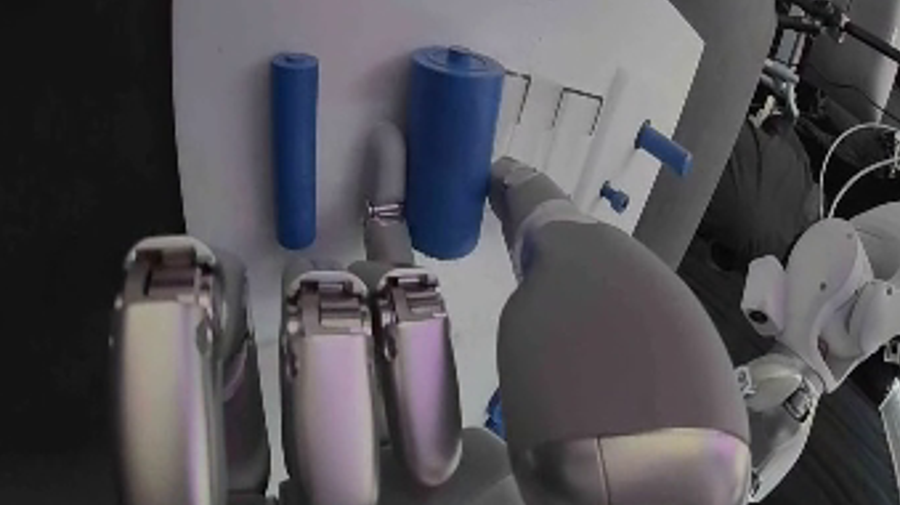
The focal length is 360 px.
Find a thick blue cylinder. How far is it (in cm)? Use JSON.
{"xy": [455, 94], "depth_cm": 11.0}
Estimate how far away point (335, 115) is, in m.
0.116
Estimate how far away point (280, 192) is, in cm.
10.4
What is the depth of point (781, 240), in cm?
109.4
